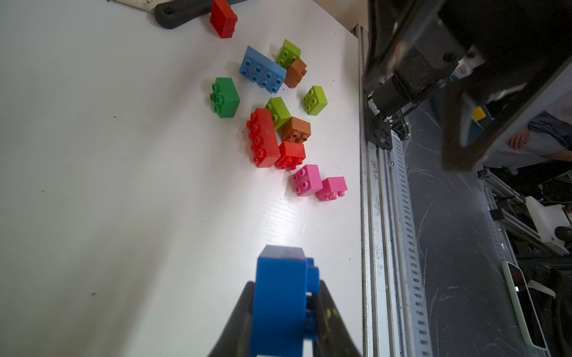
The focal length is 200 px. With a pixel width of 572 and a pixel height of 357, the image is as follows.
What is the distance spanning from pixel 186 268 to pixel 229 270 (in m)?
0.040

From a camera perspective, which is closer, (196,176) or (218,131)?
(196,176)

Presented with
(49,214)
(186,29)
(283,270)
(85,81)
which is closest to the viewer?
(283,270)

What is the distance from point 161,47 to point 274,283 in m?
0.298

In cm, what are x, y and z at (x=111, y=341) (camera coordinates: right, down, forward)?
(-12.7, 11.2, 14.6)

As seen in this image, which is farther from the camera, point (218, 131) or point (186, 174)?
point (218, 131)

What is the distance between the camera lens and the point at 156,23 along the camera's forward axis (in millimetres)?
257

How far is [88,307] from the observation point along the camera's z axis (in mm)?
146

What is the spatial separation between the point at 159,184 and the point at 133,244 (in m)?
0.054

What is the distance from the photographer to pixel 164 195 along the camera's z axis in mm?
194

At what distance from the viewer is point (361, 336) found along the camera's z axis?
0.245m

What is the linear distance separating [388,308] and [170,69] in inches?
16.24

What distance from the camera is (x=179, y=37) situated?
268mm

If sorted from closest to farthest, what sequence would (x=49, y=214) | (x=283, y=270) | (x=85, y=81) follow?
(x=283, y=270), (x=49, y=214), (x=85, y=81)

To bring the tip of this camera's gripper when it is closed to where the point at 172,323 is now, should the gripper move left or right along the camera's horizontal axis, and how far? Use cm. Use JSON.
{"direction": "left", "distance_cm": 9.4}

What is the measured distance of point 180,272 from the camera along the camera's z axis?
0.179 metres

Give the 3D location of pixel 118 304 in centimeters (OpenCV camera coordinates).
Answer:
(-12.8, 9.2, 15.4)

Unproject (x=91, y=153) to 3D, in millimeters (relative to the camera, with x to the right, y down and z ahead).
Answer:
(-173, -20, 178)

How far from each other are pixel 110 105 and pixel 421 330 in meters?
0.474

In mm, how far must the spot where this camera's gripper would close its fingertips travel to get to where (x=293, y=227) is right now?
157

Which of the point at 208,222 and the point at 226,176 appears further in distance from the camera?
the point at 226,176

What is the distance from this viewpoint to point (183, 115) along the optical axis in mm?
233

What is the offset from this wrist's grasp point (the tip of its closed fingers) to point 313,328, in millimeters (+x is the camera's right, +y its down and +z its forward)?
(11, 2, -21)

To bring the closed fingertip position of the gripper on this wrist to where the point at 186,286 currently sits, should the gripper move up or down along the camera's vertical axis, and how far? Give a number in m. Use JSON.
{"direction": "down", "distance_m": 0.041}

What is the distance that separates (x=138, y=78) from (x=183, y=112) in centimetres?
5.6

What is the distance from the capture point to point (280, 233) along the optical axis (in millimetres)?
241

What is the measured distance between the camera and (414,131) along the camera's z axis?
20.34 inches
